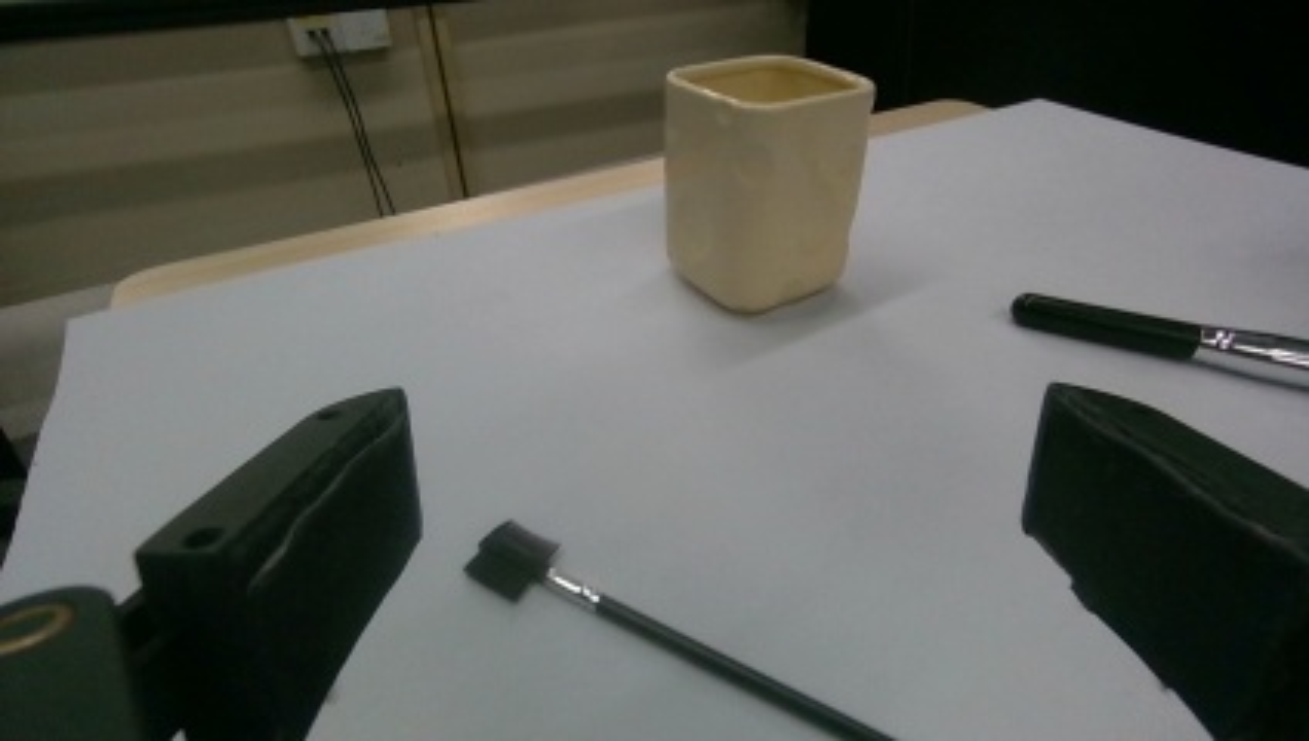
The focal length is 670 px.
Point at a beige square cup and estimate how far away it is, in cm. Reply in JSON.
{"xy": [767, 115], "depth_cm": 28.3}
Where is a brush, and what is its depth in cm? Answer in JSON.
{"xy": [510, 563], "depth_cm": 22.5}
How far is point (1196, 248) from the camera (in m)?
0.407
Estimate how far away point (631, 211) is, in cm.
45.7
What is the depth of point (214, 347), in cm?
33.6
